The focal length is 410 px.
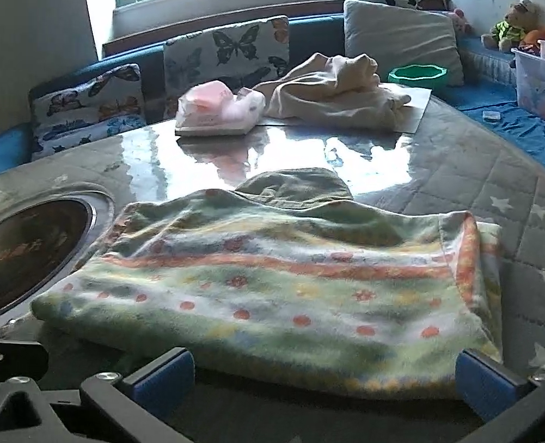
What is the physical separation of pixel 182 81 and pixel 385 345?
1853 mm

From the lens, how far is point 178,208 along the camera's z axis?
343mm

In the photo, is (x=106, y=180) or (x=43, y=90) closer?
(x=106, y=180)

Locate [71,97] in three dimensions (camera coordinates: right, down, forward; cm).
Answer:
(-100.0, -61.8, 175.6)

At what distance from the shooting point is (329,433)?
0.175 meters

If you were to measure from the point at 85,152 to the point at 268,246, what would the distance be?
1.653ft

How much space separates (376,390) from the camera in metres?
0.177

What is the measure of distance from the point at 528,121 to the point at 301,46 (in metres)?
1.138

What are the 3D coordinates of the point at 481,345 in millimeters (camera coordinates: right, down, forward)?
(100, 59, 170)

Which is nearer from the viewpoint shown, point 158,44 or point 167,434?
point 167,434

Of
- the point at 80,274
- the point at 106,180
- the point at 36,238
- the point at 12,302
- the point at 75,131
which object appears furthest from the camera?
the point at 75,131

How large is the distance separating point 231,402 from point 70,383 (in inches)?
4.49

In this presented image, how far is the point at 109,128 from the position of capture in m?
1.705

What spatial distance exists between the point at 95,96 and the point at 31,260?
5.423 ft

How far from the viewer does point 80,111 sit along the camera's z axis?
1768 mm

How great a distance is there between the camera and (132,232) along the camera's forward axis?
33.5cm

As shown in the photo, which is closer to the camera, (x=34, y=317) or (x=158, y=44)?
(x=34, y=317)

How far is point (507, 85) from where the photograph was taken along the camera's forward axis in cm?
152.2

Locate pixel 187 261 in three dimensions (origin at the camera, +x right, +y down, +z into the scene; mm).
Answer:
(-61, 28, 280)

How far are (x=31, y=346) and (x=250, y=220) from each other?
18.1 cm

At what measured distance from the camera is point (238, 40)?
1782 mm

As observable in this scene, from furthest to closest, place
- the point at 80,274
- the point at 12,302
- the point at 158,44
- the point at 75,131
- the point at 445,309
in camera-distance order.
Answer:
the point at 158,44
the point at 75,131
the point at 12,302
the point at 80,274
the point at 445,309

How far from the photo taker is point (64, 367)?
0.238 m
